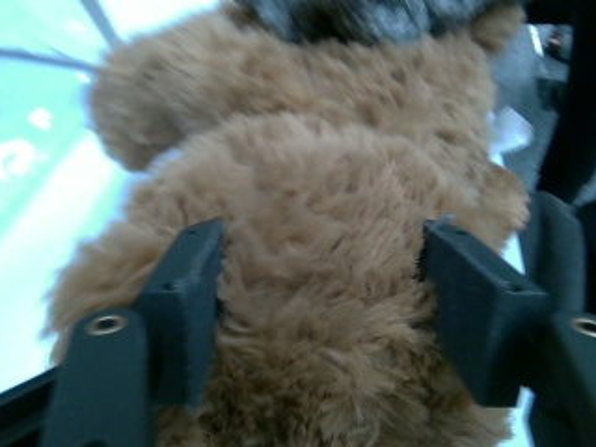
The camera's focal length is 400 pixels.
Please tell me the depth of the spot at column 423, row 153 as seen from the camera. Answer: It's roughly 125 mm from the lens.
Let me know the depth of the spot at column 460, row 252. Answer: The depth is 85 mm.
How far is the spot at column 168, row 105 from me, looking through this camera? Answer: Its depth is about 151 mm.
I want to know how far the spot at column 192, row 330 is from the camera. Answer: Estimated at 72 mm.
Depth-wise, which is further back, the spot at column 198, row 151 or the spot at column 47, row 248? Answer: The spot at column 47, row 248.
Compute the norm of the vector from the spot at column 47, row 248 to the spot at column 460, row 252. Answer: Around 216 mm, point to point.
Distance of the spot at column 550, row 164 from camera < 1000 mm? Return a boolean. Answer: true
